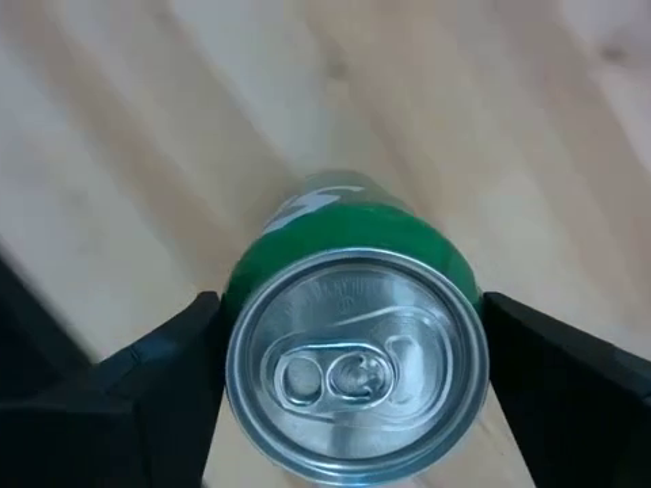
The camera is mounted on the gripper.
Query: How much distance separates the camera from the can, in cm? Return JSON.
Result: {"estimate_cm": 9.2}
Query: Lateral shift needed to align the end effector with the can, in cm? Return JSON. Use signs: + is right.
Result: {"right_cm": -0.4}
